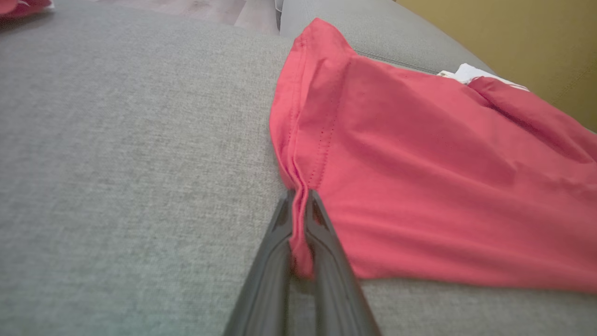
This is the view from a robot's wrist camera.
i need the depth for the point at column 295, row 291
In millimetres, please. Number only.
78
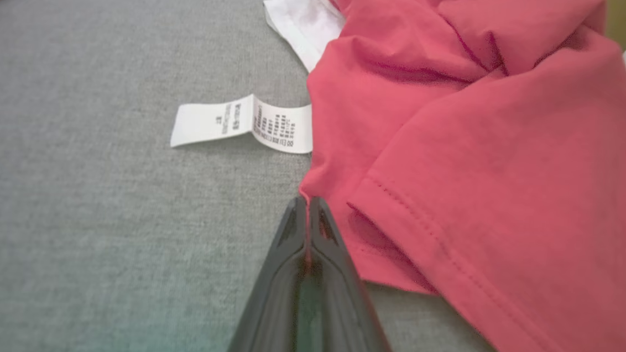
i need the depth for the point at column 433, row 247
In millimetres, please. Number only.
94
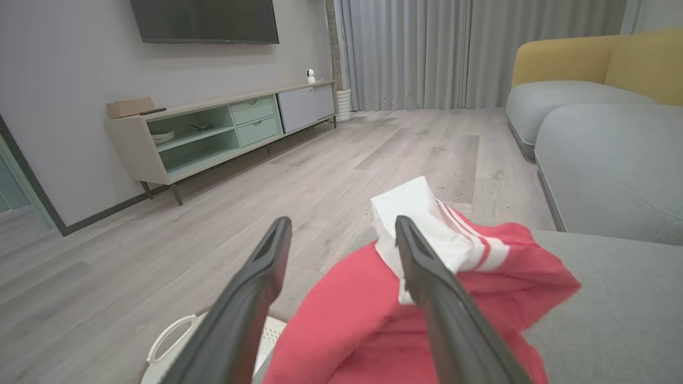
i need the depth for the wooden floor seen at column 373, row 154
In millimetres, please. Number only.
1936
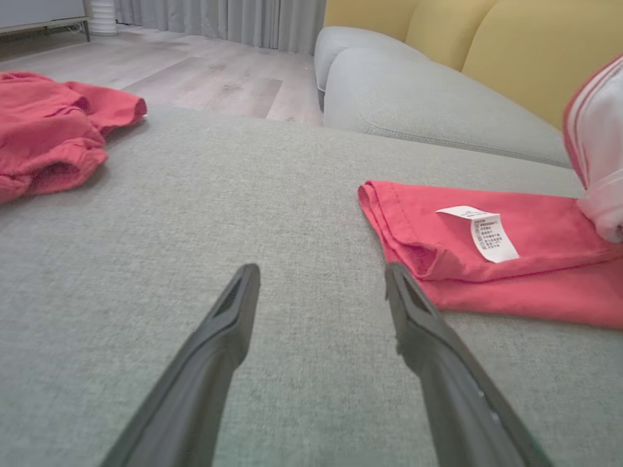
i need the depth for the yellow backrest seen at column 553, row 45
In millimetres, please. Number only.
902
